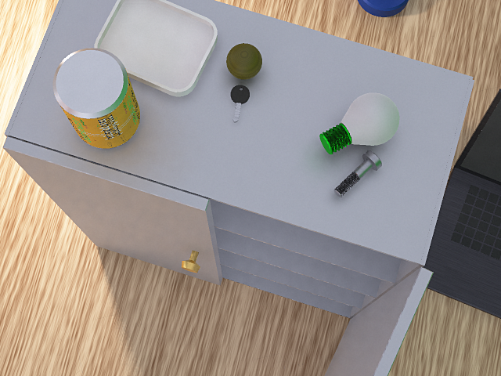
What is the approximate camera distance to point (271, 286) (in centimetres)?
150.4

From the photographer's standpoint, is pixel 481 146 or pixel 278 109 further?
pixel 481 146

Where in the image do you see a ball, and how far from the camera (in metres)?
(244, 61), 0.912 metres

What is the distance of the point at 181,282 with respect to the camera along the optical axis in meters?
1.509

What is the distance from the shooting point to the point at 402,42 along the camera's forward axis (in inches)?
63.97

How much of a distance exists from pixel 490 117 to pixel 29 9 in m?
0.887

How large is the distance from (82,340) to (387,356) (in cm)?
75.4

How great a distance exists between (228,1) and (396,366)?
75.5cm

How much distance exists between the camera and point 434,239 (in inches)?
59.85

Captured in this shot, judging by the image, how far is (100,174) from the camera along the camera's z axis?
920 millimetres

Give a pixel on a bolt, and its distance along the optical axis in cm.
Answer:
(358, 172), 90.5 cm

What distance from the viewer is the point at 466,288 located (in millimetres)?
1499

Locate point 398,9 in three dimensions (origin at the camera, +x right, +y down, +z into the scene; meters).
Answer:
(0.284, -0.340, 1.618)

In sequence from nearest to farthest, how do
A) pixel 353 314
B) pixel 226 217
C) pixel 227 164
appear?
pixel 227 164 < pixel 226 217 < pixel 353 314

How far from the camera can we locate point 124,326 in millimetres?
1490

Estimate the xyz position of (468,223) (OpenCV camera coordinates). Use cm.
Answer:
(39.3, 6.4, 152.7)

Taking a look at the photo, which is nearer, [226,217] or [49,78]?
[49,78]

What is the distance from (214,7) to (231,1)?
2.270 feet

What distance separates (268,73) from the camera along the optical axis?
0.950 meters
